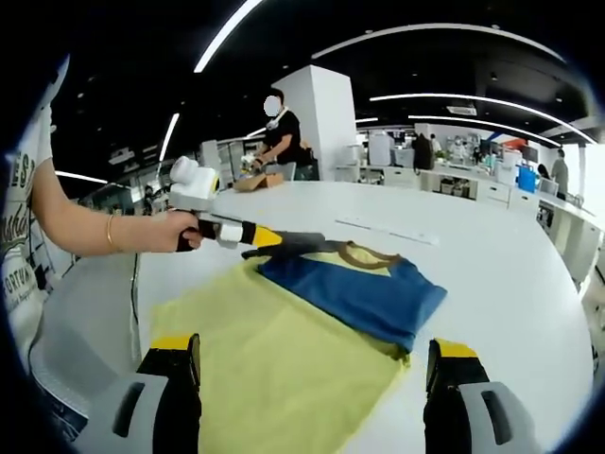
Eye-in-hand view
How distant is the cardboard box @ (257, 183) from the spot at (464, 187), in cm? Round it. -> Around 444 cm
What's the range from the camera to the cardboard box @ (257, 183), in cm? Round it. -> Around 133 cm
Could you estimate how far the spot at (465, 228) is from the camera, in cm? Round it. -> Around 46 cm
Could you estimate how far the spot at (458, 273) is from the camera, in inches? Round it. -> Around 12 in
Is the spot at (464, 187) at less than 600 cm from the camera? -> Yes
